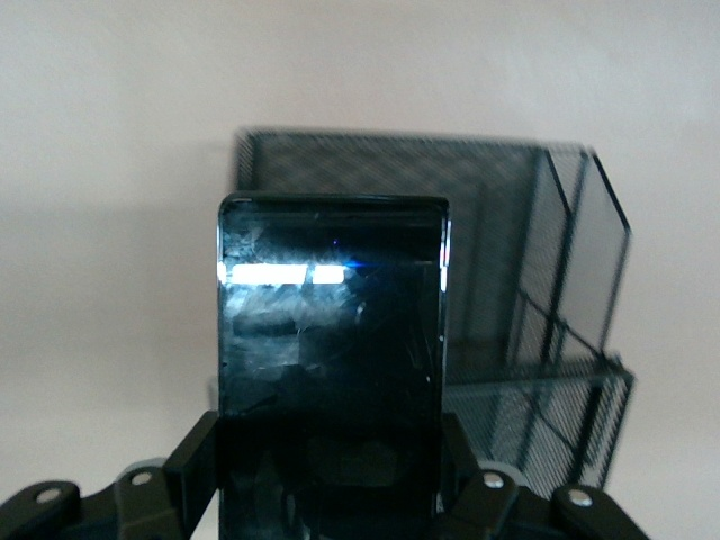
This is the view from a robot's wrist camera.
Checking: how far is pixel (322,470) from pixel (604,98)? In m, please.
It comes to 0.381 meters.

Checking: how far is pixel (685,141) from pixel (485,336)? In m, please.
It comes to 0.256 meters.

Checking: how far is pixel (26,96) from pixel (26,311)? In m, please.
It comes to 0.162 meters.

